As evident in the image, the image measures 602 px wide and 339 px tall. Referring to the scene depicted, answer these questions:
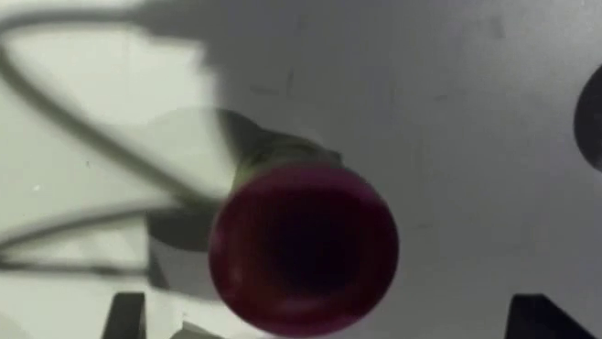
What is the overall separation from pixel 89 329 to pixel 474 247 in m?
0.143

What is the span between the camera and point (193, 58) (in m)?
0.214

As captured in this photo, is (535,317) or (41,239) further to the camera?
(41,239)

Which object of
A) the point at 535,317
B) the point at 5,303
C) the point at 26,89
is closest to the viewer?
the point at 535,317

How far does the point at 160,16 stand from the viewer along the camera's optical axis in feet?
0.686

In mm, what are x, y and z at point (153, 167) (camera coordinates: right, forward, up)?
(-50, 224, 1)

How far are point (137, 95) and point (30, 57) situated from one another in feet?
0.119

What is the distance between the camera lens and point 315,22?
21.4 centimetres

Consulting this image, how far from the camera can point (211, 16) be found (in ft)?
0.691

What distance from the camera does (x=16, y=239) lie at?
0.746 feet

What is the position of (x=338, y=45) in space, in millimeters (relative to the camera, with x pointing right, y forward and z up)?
(11, 217, 38)

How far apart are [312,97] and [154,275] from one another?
8.4cm

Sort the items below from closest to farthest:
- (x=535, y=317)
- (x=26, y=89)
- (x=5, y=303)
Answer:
1. (x=535, y=317)
2. (x=26, y=89)
3. (x=5, y=303)

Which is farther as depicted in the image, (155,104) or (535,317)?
(155,104)

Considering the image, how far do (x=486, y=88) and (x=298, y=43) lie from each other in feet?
0.201

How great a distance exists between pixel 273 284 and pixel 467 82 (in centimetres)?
9.3

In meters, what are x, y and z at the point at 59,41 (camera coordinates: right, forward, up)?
(-0.076, 0.208, 0.041)

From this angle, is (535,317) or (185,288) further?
(185,288)

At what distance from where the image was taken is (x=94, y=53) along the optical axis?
21.0 centimetres

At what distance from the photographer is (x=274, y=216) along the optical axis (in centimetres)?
17.7

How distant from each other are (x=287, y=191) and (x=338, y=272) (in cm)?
2.7

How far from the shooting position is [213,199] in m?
0.230

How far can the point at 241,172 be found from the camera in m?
0.208
